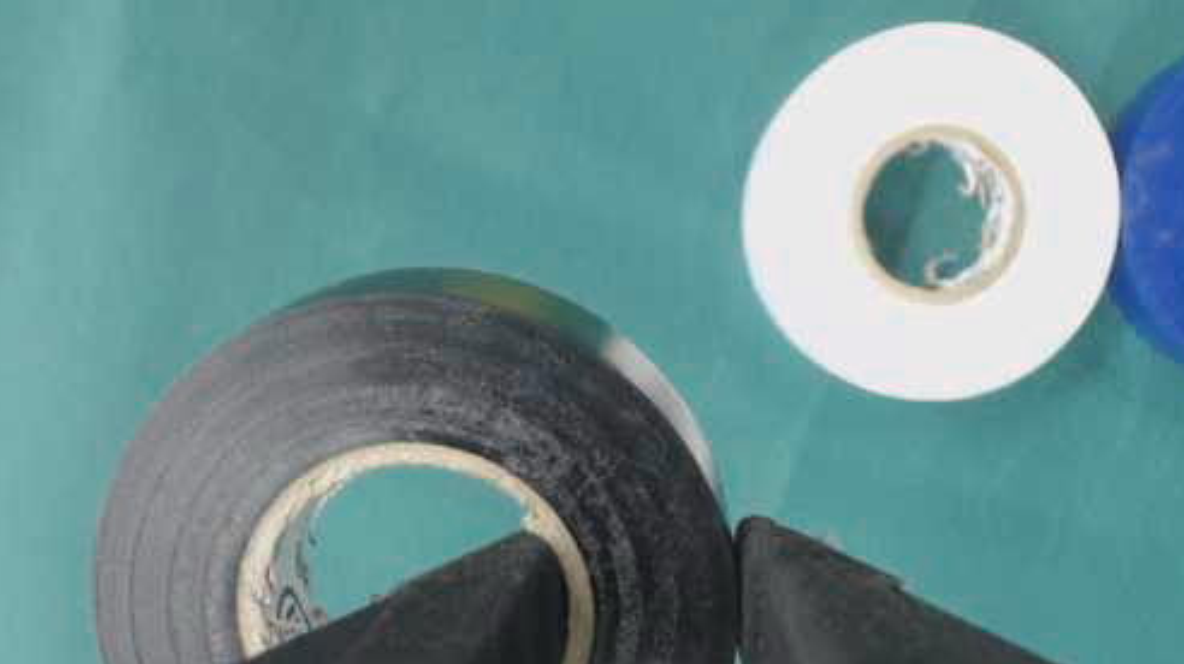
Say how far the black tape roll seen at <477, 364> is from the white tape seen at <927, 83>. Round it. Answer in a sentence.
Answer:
The distance from the black tape roll seen at <477, 364> to the white tape seen at <927, 83> is 18cm.
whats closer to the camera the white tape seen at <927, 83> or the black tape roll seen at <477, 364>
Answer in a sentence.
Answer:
Between the black tape roll seen at <477, 364> and the white tape seen at <927, 83>, the nearer to the camera turns out to be the black tape roll.
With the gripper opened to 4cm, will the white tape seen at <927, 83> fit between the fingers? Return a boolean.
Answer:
False
